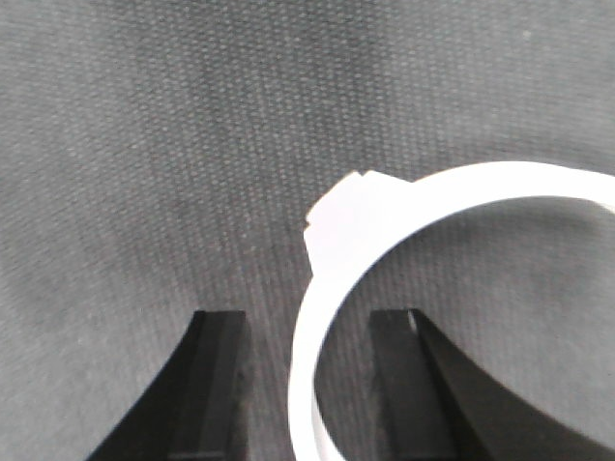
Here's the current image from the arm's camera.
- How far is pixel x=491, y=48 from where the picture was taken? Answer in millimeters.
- Approximately 113mm.
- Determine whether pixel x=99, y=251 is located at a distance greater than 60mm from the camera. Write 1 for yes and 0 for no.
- 1
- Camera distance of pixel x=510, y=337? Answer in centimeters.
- Approximately 12.9cm.
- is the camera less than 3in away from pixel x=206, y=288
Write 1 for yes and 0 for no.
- 0
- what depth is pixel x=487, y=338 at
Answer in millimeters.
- Approximately 130mm.
